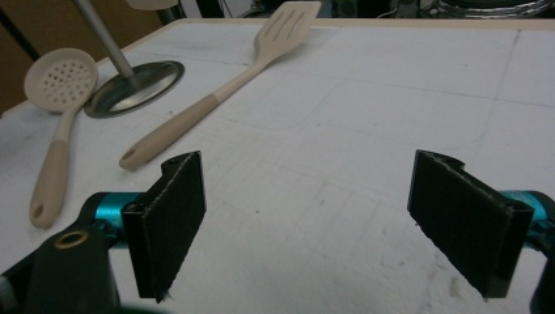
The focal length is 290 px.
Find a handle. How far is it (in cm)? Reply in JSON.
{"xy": [47, 200], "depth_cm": 23.6}
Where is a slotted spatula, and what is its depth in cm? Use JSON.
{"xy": [282, 34], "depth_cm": 35.8}
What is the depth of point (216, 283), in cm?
16.7
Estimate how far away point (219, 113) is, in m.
0.30
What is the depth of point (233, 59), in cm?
40.1
